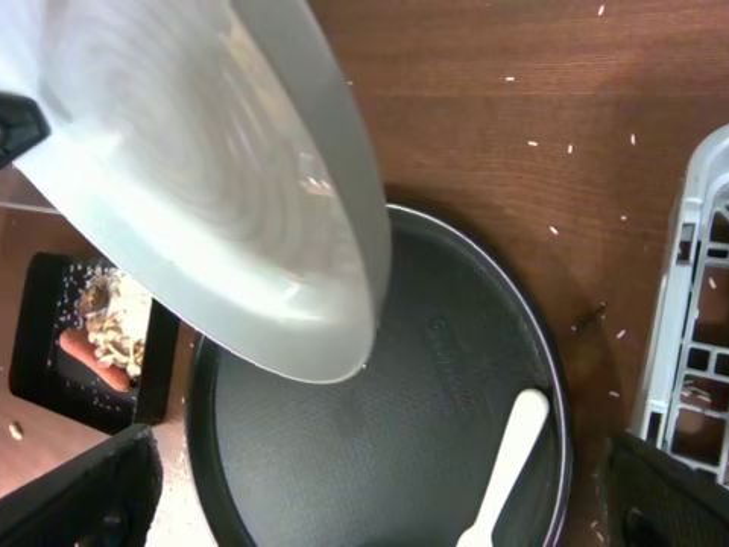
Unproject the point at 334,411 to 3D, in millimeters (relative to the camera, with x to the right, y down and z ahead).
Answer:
(-25, 117, 421)

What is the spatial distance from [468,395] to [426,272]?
0.329 ft

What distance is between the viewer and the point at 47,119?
196mm

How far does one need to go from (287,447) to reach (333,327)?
30.9cm

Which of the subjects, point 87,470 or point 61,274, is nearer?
point 87,470

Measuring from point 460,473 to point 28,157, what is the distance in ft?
1.06

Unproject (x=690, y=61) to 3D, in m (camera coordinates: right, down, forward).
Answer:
(0.218, -0.142, 0.323)

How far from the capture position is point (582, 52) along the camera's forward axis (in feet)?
1.18

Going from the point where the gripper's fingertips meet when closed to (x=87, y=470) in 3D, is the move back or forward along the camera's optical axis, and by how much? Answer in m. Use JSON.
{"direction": "back", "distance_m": 0.021}

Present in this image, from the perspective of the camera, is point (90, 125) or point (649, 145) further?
point (649, 145)

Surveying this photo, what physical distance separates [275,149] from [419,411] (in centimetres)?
29.5

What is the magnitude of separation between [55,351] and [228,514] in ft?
1.18

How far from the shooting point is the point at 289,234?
0.508ft

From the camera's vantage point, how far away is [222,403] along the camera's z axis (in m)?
0.49

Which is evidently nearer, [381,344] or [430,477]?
[430,477]

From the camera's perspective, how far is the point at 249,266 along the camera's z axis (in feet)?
0.61

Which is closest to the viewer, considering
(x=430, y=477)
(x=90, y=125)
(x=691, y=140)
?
(x=90, y=125)

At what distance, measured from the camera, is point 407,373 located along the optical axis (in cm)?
39.2

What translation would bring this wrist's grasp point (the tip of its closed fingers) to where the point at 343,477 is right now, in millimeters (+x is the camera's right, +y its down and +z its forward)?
(-18, 134, 312)

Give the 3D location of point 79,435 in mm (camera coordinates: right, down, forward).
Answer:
(-353, 201, 613)

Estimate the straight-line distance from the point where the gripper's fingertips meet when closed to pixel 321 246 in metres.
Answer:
0.07

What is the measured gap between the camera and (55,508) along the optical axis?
66 millimetres

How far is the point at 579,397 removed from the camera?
1.080 ft

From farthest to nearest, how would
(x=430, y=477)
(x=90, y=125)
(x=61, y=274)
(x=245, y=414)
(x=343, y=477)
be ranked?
1. (x=61, y=274)
2. (x=245, y=414)
3. (x=343, y=477)
4. (x=430, y=477)
5. (x=90, y=125)

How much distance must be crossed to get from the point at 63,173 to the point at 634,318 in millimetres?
332

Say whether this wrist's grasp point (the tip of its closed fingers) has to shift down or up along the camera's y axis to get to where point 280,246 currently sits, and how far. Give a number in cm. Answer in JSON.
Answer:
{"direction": "up", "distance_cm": 4.4}

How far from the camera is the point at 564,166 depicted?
356 mm
